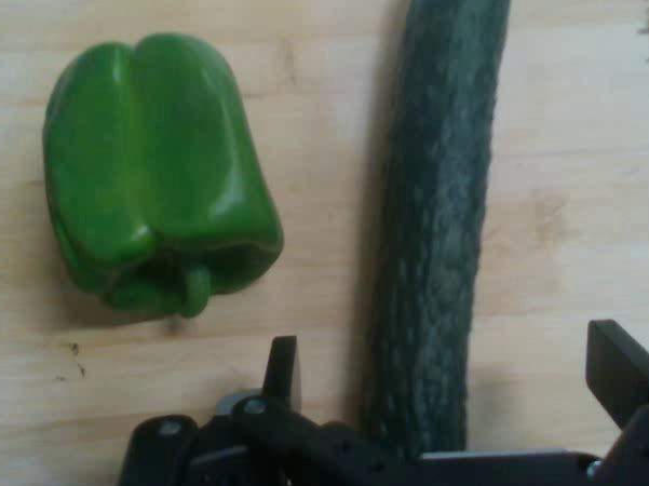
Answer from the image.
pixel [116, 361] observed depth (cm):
23.1
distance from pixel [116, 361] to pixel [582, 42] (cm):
22.8
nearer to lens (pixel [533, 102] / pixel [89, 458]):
pixel [89, 458]
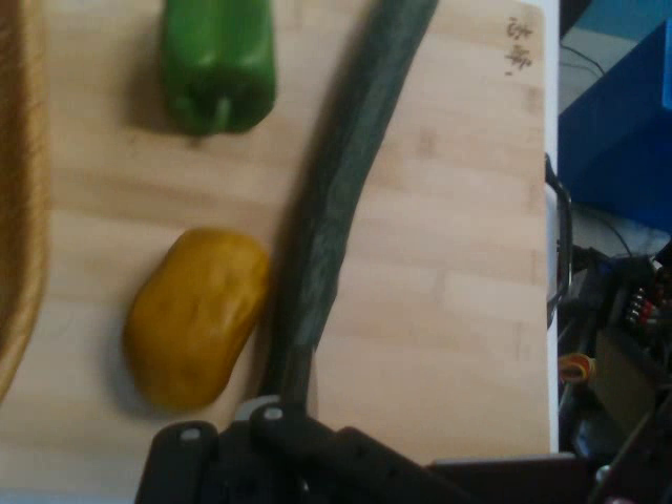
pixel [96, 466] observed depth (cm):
32.0
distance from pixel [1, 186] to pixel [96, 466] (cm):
15.0
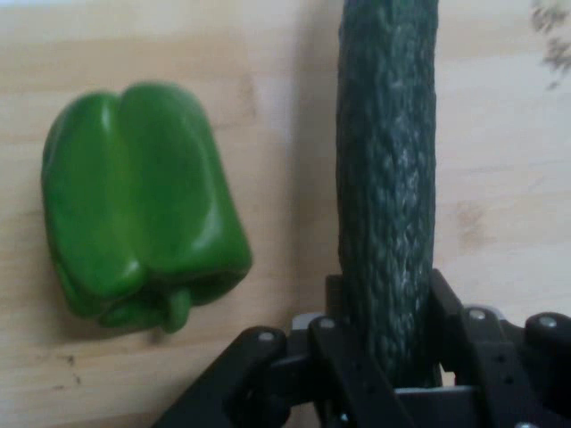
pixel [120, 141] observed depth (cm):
18.5
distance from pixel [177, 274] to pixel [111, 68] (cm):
12.4
